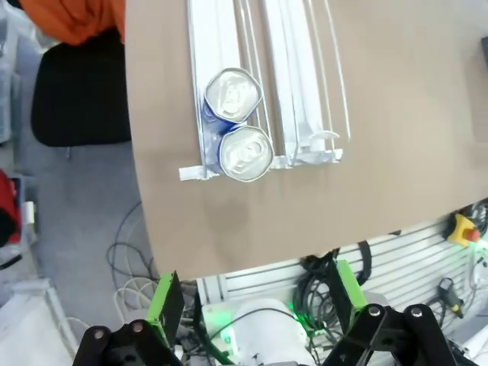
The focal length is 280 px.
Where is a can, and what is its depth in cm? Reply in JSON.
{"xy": [245, 152], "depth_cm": 24.7}
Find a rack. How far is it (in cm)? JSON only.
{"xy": [297, 110], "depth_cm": 39.0}
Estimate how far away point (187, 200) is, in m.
0.382
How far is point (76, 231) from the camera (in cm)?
119.4
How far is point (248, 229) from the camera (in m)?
0.406
